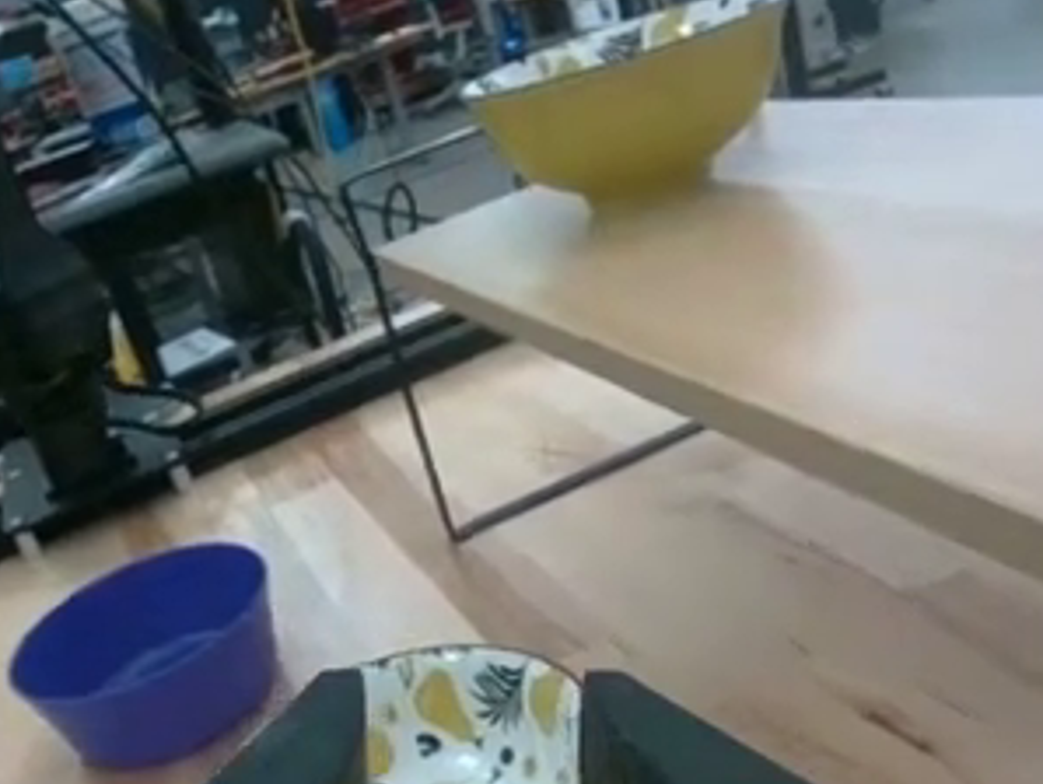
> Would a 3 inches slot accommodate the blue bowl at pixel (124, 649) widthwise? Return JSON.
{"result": false}
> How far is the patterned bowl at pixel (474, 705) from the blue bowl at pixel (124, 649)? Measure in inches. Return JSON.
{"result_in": 9.0}
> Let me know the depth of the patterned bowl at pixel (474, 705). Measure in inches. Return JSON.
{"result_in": 14.4}
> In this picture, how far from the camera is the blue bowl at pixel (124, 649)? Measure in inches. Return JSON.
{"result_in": 21.2}
